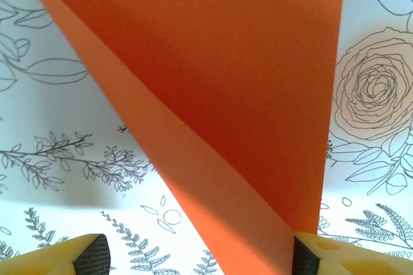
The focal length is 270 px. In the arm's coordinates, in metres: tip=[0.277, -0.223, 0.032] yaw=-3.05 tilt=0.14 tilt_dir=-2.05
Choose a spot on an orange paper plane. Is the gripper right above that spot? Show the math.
Orange paper plane: at (230, 90)
Going straight down, the gripper lands at: (192, 218)
Gap right in the picture: about 0.015 m
Gap up in the picture: about 0.050 m
Picture right, in the arm's axes = (cos(yaw), sin(yaw)) = (cos(-3.05), sin(-3.05)) = (-0.996, -0.091)
Picture up, in the arm's axes = (-sin(yaw), cos(yaw)) = (0.091, -0.996)
Move = gap right * picture right + gap up * picture up = 0.015 * (-0.996, -0.091) + 0.050 * (0.091, -0.996) = (-0.010, -0.051) m
New position = tip + move = (0.277, -0.223) + (-0.010, -0.051) = (0.267, -0.274) m
Distance to move = sqrt((-0.010)^2 + (-0.051)^2) = 0.052 m
Lined up (within 0.02 m)? 0.052 >= 0.02, so no
